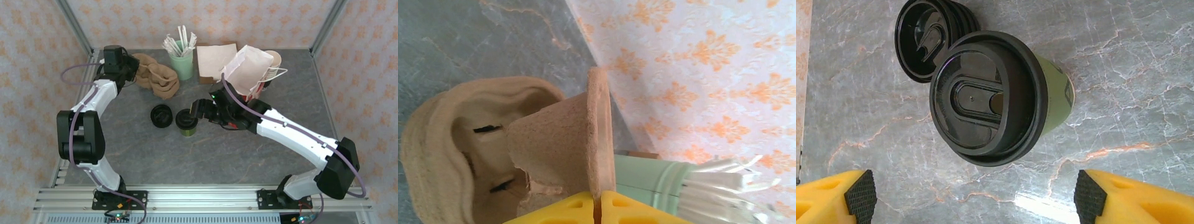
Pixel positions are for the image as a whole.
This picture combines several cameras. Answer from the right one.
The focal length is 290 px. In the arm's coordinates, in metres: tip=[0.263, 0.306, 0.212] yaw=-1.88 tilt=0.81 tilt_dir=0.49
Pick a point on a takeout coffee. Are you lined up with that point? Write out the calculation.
Takeout coffee: at (989, 98)
Spot straight below the gripper: (1112, 128)
Error right in the image ≈ -0.044 m
Error up in the image ≈ 0.027 m
Image right, in the arm's axes = (cos(yaw), sin(yaw)) = (cos(-1.88), sin(-1.88)) = (-0.304, -0.953)
Image up, in the arm's axes = (-sin(yaw), cos(yaw)) = (0.953, -0.304)
Move = error right · image right + error up · image up = -0.044 · (-0.304, -0.953) + 0.027 · (0.953, -0.304) = (0.039, 0.034) m
New position = tip + move = (0.263, 0.306) + (0.039, 0.034) = (0.302, 0.340) m
Length of the move = √(0.039² + 0.034²) = 0.052 m
Lined up (within 0.02 m)? 0.052 ≥ 0.02, so no
